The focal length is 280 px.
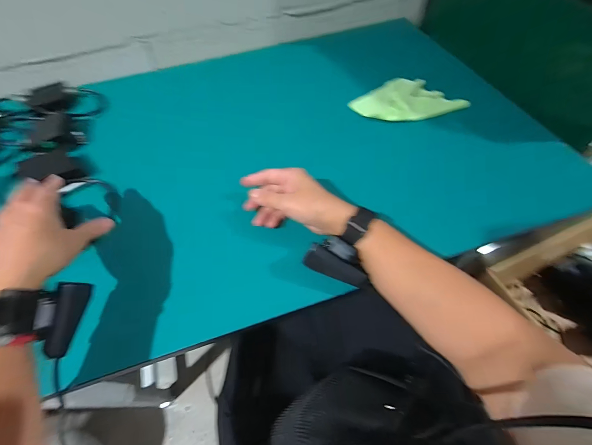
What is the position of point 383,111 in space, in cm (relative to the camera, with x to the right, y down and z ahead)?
(15.5, -19.5, 49.9)

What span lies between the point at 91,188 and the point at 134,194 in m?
0.068

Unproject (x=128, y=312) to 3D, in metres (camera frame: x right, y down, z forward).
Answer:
(-0.216, 0.116, 0.365)

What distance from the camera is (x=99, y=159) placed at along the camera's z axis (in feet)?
1.578

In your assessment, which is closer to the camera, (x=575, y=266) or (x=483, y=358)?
(x=483, y=358)

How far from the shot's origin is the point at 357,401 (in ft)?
1.048

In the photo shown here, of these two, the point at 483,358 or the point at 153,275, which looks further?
the point at 153,275

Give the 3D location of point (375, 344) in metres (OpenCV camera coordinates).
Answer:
(0.132, 0.203, 0.472)

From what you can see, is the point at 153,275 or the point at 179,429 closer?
the point at 153,275

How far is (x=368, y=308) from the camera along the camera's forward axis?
0.488 m

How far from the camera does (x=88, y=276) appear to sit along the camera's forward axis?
34.2cm

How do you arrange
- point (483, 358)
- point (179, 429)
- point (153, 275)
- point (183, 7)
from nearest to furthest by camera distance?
1. point (483, 358)
2. point (153, 275)
3. point (183, 7)
4. point (179, 429)

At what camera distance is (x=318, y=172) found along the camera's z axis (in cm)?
54.2

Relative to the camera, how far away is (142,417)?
2.955 ft

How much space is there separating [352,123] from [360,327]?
365 mm

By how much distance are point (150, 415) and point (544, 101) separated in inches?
52.50

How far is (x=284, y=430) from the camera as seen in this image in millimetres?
315

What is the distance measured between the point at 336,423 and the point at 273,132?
47.5 centimetres

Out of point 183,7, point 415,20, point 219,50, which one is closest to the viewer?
point 183,7

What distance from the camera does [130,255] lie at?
390mm

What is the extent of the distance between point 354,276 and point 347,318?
0.228 m

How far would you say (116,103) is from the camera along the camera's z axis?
566mm

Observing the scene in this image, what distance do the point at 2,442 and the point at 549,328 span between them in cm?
94.8
